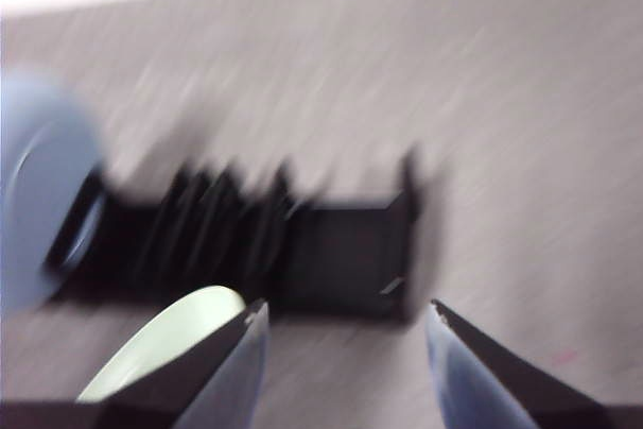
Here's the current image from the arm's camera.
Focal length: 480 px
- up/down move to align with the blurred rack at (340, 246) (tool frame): Down 10.5cm.
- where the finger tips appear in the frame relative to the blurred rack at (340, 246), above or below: Below.
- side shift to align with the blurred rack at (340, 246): Left 0.6cm.
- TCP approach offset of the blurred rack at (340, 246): 27.5cm.
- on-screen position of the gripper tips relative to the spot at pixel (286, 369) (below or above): Above.
